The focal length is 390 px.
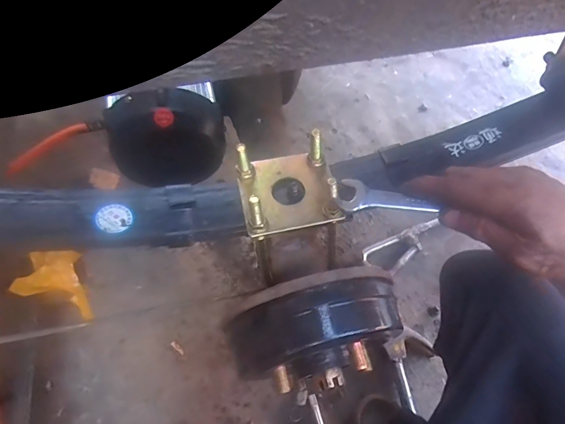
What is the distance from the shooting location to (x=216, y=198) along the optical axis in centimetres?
34.2

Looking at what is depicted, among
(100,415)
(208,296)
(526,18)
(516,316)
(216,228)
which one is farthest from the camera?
(208,296)

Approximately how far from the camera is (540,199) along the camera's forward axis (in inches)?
9.99

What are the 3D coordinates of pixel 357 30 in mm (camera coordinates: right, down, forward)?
(39, -94, 199)

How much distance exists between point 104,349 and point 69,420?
0.10 m

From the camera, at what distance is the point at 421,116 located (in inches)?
33.93

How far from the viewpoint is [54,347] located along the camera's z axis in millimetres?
591

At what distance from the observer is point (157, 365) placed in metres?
0.61

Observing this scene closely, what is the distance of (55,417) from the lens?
558 millimetres

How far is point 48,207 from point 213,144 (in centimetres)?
19.8

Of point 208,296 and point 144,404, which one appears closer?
point 144,404

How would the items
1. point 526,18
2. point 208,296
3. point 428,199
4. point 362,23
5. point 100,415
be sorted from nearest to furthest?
point 362,23, point 526,18, point 428,199, point 100,415, point 208,296

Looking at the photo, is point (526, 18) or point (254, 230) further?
point (254, 230)

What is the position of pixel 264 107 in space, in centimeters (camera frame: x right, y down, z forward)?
(-2.2, -13.2, 49.2)

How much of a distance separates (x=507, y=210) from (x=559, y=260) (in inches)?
1.87

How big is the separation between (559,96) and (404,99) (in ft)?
1.89

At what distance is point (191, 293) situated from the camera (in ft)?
2.18

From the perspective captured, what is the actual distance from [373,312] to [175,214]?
0.634 ft

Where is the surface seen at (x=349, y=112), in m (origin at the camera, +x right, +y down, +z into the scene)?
(0.149, -0.222, 0.856)

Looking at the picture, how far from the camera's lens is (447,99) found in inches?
35.10

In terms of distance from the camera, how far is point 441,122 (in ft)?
2.81

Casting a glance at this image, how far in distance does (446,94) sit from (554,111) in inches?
24.16

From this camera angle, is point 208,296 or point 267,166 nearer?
point 267,166
